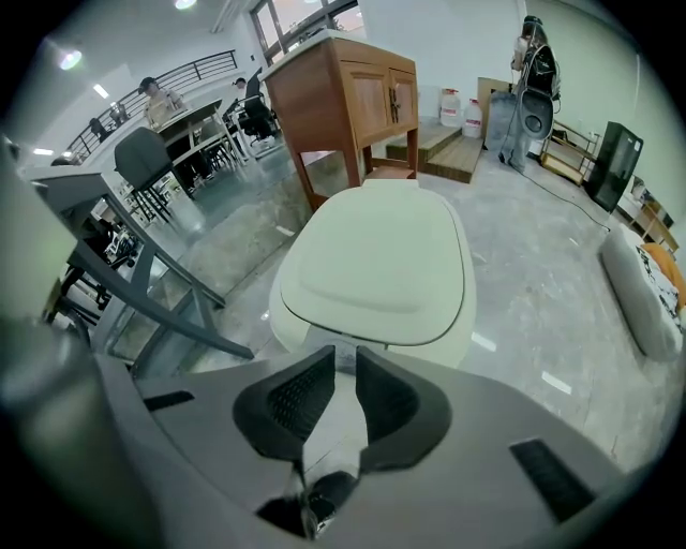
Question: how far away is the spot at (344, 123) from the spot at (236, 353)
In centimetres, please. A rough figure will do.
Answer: 82

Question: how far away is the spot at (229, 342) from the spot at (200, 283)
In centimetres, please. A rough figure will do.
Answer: 35

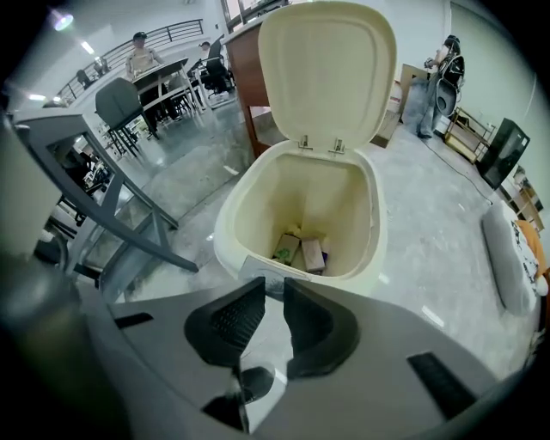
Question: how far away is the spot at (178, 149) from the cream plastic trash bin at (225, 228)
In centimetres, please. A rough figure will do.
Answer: 85

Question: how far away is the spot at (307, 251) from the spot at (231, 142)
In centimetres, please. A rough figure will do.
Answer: 73

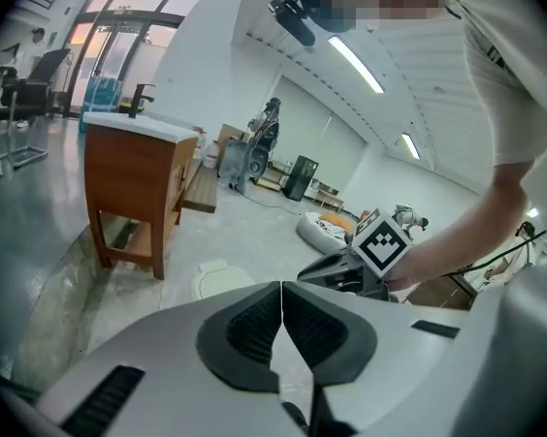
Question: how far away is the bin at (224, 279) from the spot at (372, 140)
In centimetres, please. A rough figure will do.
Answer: 576

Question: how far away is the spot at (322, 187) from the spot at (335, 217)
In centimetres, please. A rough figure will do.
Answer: 250

